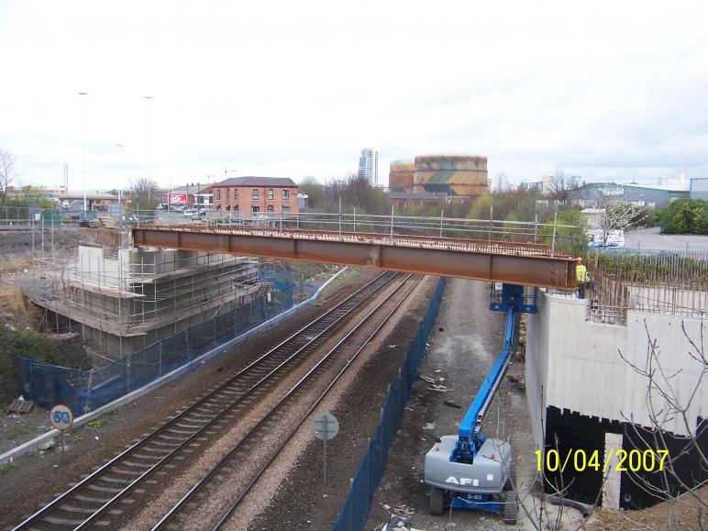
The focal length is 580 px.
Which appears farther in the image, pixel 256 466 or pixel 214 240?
pixel 214 240

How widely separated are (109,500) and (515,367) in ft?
56.0

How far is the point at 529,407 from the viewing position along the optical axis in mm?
19484

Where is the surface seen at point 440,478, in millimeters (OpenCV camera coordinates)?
(1954, 4797, 13156)

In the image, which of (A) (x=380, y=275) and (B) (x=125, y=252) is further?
(A) (x=380, y=275)

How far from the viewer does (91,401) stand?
17750 mm

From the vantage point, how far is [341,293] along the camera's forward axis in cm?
4062

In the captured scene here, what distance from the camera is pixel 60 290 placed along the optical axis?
29.8 meters

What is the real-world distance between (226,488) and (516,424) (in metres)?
9.52

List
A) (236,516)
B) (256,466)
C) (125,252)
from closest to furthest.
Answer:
(236,516)
(256,466)
(125,252)

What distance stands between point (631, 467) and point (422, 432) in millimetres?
6281

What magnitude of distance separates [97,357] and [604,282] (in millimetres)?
20864

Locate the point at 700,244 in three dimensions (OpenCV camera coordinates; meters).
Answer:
(21.39, -1.30, 36.06)

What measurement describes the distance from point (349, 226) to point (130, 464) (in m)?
47.3

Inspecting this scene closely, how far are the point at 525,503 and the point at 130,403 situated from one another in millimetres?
12494

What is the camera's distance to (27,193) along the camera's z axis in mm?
64688

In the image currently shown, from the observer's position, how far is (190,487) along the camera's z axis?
13508 millimetres

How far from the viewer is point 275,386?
822 inches

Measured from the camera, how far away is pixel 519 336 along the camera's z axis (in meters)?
28.7

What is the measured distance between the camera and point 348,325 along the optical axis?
1219 inches

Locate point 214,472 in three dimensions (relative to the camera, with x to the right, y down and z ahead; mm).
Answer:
(-3406, 5047, 14211)

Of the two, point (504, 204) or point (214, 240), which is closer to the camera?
point (214, 240)

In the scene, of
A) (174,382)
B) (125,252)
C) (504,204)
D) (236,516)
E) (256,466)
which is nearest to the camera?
(236,516)
